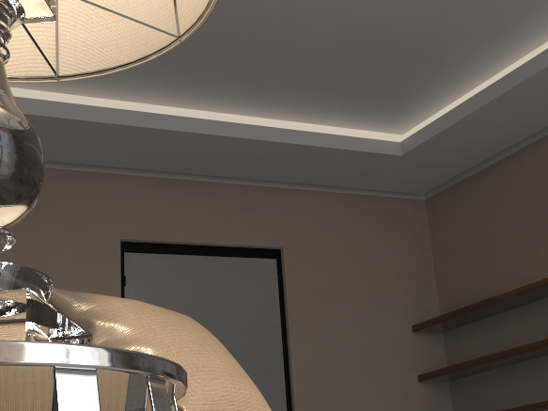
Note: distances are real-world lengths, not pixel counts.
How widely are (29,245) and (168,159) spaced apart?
894mm

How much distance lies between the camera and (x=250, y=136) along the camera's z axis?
15.4 feet

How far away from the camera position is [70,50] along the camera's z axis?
3.49 feet

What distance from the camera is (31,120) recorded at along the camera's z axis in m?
4.36

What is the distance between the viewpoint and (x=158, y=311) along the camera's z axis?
181cm

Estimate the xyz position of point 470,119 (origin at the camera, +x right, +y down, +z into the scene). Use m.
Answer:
(1.11, -0.48, 4.60)

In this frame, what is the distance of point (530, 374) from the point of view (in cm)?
470

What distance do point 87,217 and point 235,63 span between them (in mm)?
1319

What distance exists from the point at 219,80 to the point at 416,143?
126 cm

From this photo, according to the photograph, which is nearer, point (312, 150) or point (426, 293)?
point (312, 150)

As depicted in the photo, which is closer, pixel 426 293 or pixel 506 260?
pixel 506 260

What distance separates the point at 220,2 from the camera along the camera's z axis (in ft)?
12.4

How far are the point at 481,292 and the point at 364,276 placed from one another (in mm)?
768

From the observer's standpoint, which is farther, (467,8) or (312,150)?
(312,150)

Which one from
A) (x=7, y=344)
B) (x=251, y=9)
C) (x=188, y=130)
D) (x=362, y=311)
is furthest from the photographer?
(x=362, y=311)

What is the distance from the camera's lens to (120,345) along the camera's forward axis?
5.49 ft

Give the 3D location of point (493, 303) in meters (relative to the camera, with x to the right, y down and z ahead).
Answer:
(1.29, 0.57, 4.73)

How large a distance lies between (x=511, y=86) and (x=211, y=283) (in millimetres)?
2109

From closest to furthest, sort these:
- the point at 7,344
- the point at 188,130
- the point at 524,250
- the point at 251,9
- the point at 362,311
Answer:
the point at 7,344
the point at 251,9
the point at 188,130
the point at 524,250
the point at 362,311

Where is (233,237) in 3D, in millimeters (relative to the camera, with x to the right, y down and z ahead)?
(-243, 198, 5142)

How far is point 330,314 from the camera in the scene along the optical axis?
5181mm

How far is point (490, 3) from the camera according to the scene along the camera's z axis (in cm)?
386

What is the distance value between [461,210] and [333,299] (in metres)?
1.06
